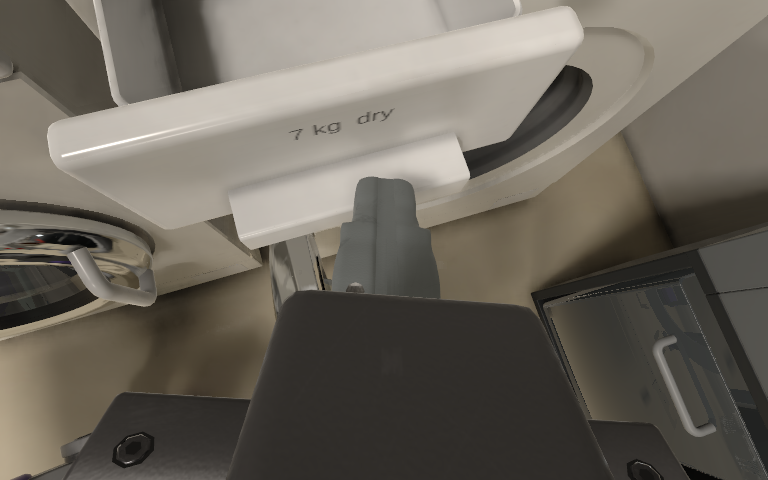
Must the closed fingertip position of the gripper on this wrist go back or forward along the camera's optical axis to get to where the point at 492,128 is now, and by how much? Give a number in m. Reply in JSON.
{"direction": "forward", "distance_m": 0.068}

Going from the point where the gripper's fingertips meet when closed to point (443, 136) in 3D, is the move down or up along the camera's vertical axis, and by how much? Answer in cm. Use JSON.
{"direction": "up", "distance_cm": 3.7}

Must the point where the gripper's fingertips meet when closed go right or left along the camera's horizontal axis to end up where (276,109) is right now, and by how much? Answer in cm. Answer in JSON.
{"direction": "left", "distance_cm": 4.0}

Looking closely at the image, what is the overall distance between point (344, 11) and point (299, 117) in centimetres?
14.0

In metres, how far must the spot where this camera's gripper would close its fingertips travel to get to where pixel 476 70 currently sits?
0.064

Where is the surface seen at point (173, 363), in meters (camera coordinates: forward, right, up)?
(0.907, -0.447, -0.262)

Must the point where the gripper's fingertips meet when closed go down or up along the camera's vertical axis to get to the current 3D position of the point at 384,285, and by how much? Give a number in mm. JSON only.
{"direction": "down", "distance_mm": 28}

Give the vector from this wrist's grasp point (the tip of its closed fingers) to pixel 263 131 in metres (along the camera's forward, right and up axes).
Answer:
(-0.001, -0.047, 0.026)

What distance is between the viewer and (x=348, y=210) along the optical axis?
0.213 metres

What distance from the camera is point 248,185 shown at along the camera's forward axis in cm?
21.1

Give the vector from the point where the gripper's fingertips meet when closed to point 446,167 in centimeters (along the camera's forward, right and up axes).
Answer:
(5.2, 3.2, 2.1)

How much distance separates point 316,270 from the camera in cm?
37.7

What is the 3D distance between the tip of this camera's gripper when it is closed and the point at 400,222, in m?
0.038

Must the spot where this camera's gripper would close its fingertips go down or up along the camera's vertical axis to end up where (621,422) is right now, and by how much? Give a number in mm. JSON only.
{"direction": "down", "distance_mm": 44}

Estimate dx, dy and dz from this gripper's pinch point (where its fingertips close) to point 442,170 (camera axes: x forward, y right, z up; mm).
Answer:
(51, 30, 19)

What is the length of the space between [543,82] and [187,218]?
0.630ft

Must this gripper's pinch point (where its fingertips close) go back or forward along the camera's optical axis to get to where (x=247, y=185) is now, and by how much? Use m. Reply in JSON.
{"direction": "forward", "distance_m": 0.043}

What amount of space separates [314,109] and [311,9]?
140 millimetres

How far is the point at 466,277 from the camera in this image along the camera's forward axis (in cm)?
99.0

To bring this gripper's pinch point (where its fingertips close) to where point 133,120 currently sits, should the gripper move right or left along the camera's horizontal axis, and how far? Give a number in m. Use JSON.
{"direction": "left", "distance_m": 0.090}
